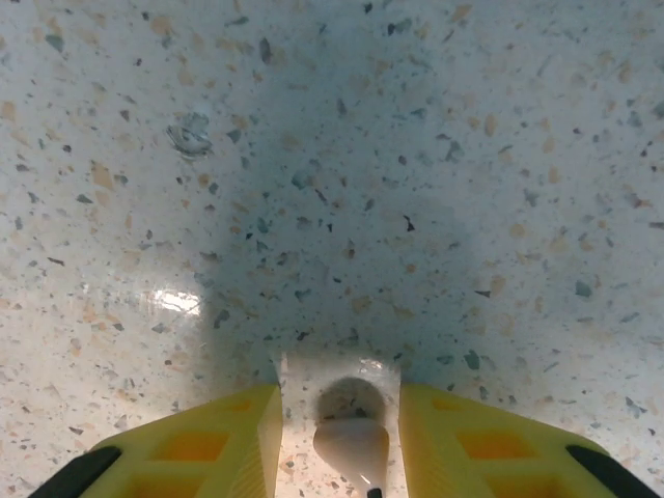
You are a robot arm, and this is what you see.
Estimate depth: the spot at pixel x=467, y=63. 68 millimetres
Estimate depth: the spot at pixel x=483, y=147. 72 millimetres
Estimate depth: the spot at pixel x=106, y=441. 66 millimetres
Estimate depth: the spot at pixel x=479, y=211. 76 millimetres
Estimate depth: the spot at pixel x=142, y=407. 94 millimetres
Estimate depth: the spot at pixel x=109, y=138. 73 millimetres
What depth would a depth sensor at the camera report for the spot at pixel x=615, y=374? 89 millimetres
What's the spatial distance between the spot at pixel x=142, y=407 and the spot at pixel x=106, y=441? 29 millimetres
